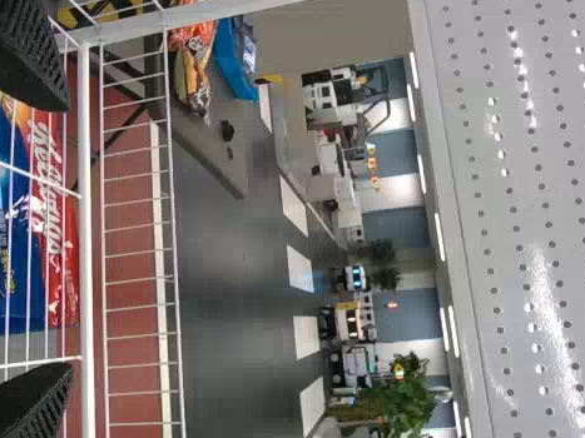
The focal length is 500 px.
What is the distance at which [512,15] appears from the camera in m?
0.443

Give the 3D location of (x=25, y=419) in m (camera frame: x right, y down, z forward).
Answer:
(-0.067, 0.051, 0.118)

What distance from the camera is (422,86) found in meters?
0.446

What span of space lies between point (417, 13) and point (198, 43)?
939 millimetres

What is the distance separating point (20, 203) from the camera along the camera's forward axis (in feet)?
1.429

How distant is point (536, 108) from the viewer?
1.391 ft

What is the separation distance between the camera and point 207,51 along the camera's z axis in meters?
1.358

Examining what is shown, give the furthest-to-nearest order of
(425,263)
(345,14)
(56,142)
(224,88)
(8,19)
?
(425,263), (345,14), (224,88), (56,142), (8,19)

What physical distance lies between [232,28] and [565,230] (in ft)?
4.852

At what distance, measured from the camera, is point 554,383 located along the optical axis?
382 millimetres

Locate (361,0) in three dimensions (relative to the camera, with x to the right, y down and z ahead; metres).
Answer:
(0.284, -0.909, 2.087)

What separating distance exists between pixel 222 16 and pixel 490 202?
32.0 cm

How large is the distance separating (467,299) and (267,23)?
6.635ft

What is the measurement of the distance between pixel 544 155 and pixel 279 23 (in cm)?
196.5

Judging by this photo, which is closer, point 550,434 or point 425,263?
point 550,434

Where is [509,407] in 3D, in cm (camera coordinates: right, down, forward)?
(16.8, 14.7, 38.4)

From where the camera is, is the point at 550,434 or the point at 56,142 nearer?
the point at 550,434

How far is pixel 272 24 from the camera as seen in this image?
2194 millimetres

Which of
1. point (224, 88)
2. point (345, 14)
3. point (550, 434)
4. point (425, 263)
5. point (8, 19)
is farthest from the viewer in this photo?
point (425, 263)

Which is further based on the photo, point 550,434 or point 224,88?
point 224,88

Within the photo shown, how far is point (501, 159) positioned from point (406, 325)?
7672mm

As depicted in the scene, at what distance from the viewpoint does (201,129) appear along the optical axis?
1413 millimetres

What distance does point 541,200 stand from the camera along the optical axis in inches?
16.12
